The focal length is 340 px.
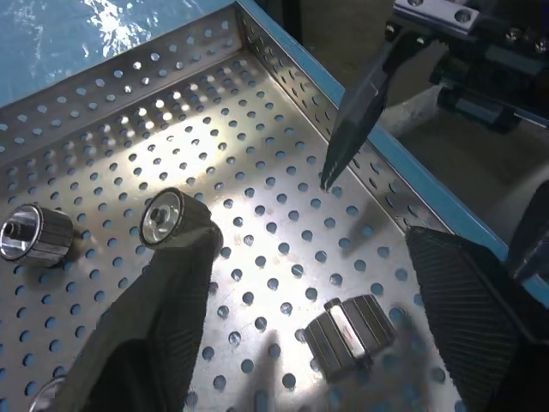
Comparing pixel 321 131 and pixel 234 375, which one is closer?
pixel 234 375

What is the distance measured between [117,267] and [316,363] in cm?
13.6

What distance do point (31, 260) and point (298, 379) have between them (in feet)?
0.593

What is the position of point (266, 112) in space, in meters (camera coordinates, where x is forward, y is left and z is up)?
(0.255, 0.007, 0.073)

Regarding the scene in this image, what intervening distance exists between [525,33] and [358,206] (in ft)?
0.370

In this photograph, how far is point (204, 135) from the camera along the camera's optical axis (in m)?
0.254

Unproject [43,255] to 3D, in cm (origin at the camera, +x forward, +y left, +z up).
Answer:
(21.2, 14.9, -3.0)

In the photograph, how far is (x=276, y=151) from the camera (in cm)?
23.5

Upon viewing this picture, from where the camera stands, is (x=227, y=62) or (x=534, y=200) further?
(x=227, y=62)

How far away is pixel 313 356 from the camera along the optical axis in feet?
0.553

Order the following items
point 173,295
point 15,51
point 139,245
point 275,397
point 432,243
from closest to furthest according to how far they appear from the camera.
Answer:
point 173,295 < point 432,243 < point 275,397 < point 139,245 < point 15,51

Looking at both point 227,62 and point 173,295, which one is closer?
point 173,295

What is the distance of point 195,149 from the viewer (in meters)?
0.249

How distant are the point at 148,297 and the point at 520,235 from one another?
0.144 metres

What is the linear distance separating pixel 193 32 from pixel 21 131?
16.3 centimetres

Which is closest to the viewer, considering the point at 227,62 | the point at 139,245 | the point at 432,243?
the point at 432,243

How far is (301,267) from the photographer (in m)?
0.192

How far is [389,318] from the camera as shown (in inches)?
6.74

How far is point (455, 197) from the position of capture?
196mm

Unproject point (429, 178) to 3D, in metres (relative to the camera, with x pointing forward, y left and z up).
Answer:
(0.203, -0.094, 0.018)

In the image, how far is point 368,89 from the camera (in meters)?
0.148

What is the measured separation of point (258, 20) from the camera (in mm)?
255

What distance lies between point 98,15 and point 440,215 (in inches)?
15.90
